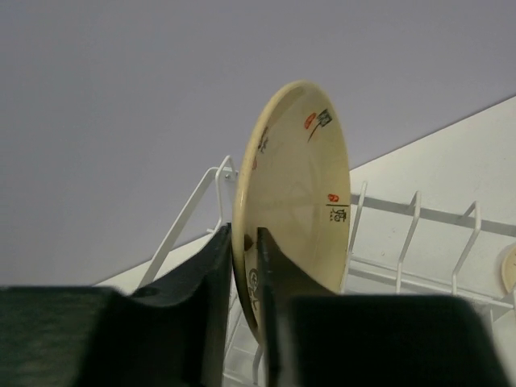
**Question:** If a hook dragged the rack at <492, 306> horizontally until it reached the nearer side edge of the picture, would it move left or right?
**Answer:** right

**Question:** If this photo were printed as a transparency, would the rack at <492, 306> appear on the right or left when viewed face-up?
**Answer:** right

